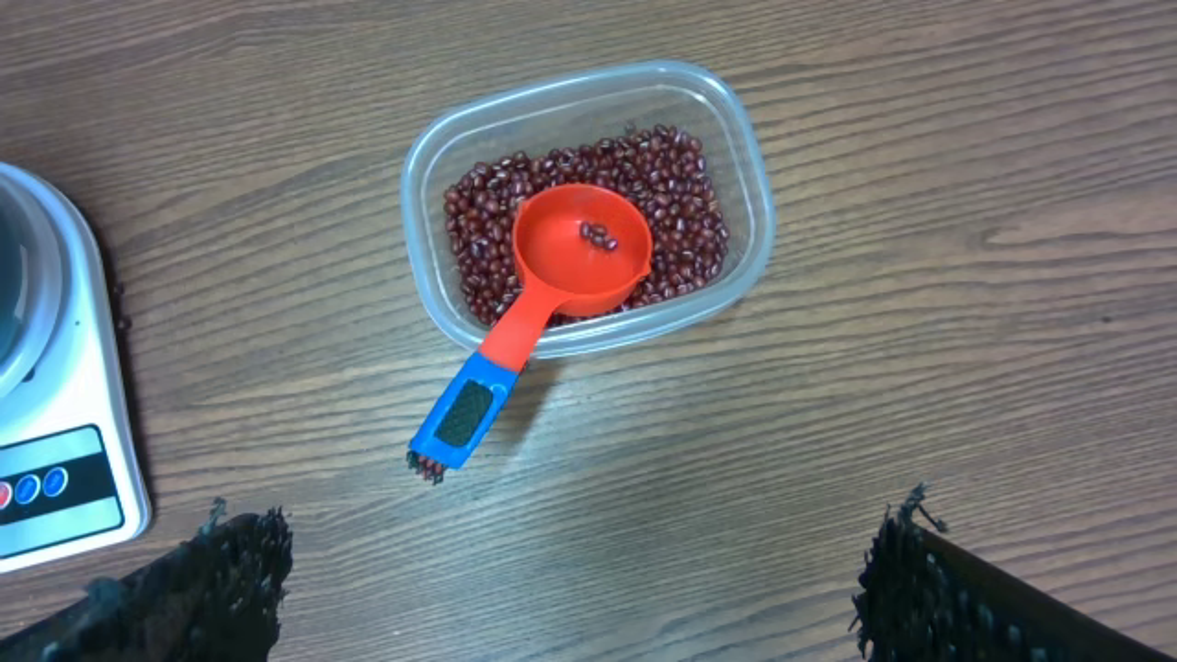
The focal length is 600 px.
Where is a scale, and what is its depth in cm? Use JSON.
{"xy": [76, 508], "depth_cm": 30.2}
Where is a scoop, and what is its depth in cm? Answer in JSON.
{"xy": [578, 276], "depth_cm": 27.7}
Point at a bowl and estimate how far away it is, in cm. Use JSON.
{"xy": [578, 109], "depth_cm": 27.9}
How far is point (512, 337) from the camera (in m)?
0.247
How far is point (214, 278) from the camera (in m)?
0.332
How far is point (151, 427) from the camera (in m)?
0.323
